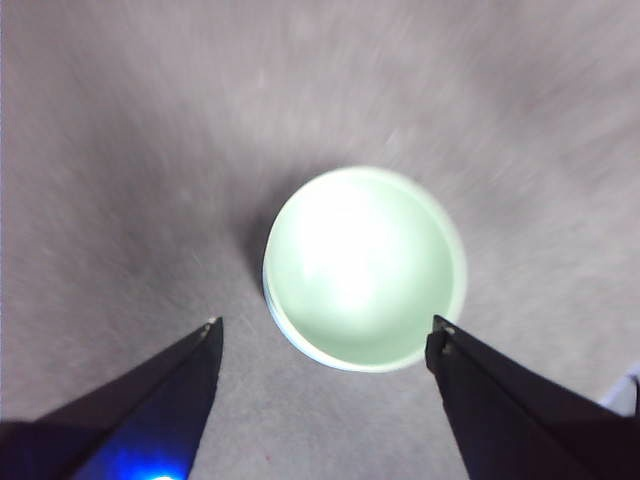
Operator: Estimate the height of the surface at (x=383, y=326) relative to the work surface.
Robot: around 2.2cm
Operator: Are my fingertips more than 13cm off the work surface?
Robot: yes
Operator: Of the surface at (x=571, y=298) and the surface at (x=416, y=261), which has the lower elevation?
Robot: the surface at (x=571, y=298)
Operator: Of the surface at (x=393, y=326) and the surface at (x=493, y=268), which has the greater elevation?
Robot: the surface at (x=393, y=326)
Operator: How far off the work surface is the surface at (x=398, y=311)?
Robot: around 2.7cm
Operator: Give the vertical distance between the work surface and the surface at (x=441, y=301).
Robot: around 5.7cm
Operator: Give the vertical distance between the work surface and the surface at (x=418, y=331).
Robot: around 4.7cm
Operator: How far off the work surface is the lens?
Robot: around 37.1cm
